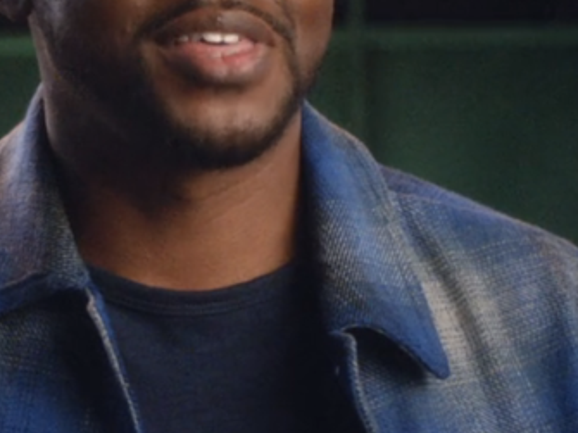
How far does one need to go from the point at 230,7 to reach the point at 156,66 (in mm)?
59

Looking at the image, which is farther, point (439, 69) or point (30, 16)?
point (439, 69)

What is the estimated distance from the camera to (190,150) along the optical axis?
1.11 m

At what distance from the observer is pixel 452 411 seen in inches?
46.8

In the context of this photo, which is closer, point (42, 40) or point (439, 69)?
point (42, 40)

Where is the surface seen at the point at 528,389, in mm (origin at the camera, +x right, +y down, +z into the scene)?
(158, 114, 1205)

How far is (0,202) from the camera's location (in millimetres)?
1220

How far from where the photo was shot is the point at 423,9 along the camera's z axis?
136 inches

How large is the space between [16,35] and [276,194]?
2198 millimetres

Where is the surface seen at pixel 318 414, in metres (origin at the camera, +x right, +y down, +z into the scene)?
(0.02, 0.13, 1.17)

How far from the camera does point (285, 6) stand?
1.11 meters

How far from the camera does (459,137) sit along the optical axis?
3.46m

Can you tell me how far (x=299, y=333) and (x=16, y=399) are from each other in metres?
0.19

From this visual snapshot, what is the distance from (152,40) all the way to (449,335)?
0.30 meters

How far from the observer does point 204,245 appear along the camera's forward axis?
1187 mm

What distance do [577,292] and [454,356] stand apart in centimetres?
10

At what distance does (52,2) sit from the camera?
1.15 metres

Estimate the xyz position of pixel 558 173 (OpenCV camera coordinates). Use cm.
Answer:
(51, -8, 344)

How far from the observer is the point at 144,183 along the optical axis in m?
1.18

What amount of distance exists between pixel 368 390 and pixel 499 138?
91.7 inches
